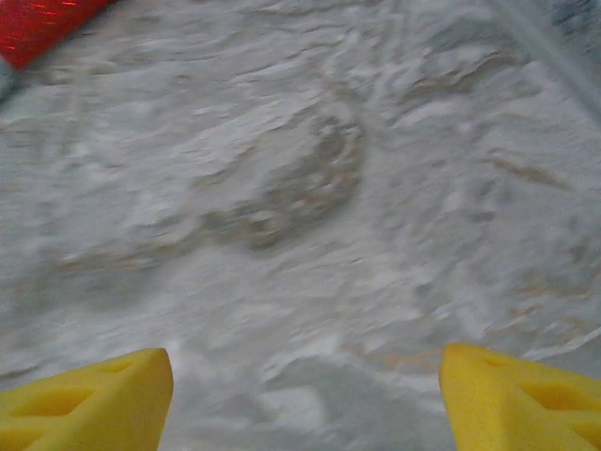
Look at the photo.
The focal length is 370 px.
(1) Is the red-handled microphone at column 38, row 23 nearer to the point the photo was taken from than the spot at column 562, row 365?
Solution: no
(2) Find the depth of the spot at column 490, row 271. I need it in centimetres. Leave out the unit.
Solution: 19.5
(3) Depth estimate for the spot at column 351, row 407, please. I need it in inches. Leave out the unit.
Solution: 6.9
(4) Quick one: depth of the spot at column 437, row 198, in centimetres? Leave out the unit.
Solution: 21.5
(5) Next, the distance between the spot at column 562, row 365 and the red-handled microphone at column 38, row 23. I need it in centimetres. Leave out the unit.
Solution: 39.9
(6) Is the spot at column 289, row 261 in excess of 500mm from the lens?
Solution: no
